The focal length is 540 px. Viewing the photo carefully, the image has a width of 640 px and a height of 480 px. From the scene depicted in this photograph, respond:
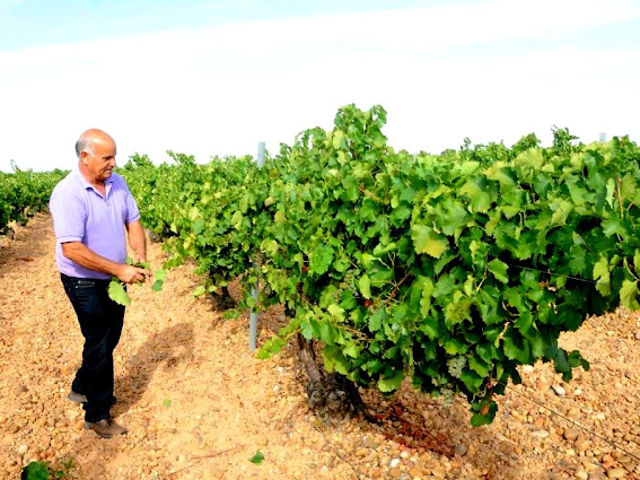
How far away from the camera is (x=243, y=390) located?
5454 mm

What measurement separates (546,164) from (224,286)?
537cm

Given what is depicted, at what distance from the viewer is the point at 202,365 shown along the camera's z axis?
20.0ft

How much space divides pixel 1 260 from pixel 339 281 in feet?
37.9

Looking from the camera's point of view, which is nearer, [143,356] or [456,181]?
[456,181]

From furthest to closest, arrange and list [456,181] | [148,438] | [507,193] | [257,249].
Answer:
[257,249], [148,438], [456,181], [507,193]

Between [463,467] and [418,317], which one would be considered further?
[463,467]

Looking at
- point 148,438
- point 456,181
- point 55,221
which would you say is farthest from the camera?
point 148,438

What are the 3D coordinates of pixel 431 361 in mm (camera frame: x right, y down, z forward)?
(661, 721, 3190)

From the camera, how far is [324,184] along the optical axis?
156 inches

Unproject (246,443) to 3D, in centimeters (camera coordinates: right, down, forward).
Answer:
(-62, 171, 451)

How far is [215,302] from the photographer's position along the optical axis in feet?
26.0

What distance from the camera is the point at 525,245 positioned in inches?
95.5

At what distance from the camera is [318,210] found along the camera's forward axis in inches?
155

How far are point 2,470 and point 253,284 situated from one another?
2.71 metres

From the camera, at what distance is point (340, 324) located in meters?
3.55

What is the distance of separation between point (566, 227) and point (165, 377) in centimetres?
468

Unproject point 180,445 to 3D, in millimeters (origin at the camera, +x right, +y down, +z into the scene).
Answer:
(-1184, 1737, 4540)

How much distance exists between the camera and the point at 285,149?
224 inches

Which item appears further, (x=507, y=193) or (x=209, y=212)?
(x=209, y=212)

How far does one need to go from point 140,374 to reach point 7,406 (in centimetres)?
128

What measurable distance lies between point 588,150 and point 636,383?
4.38 m

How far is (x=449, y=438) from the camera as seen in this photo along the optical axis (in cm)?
455
